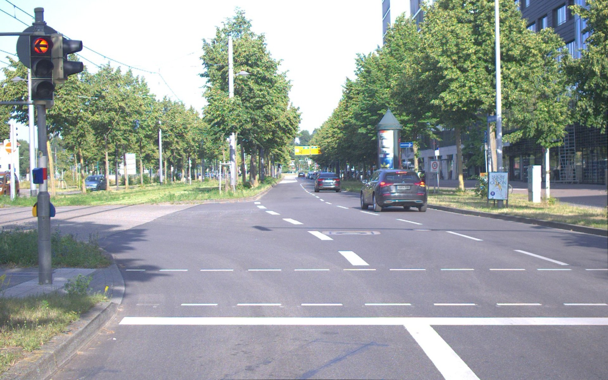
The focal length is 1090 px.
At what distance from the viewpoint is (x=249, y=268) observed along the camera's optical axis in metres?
16.5

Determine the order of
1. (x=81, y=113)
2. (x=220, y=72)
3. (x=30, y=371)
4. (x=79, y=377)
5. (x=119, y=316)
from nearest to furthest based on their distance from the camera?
(x=30, y=371) → (x=79, y=377) → (x=119, y=316) → (x=220, y=72) → (x=81, y=113)

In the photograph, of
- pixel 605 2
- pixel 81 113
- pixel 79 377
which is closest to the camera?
pixel 79 377

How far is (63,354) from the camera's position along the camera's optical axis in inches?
317

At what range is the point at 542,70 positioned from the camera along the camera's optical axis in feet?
120

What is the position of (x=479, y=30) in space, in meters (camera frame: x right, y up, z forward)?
(7.28, 6.34, 44.58)

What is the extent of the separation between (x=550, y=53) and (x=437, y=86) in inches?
438

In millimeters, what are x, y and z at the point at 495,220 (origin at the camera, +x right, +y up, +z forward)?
(5404, -956, 30307)

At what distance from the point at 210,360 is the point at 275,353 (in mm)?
605

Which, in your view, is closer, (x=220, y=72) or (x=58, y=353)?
(x=58, y=353)

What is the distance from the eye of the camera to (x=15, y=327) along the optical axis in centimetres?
942

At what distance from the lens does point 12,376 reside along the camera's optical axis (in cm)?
717

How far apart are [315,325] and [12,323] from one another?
9.37ft

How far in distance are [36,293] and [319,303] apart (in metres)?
3.43

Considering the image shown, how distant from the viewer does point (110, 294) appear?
12.9 m

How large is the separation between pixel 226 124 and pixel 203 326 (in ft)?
152

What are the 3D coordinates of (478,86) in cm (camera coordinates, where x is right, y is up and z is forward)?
(722, 405, 4424)

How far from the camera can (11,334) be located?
8.71 metres

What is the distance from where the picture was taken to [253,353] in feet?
29.4

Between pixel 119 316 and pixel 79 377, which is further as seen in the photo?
pixel 119 316

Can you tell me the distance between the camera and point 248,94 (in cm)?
6652

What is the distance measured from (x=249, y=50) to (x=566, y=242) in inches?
1723
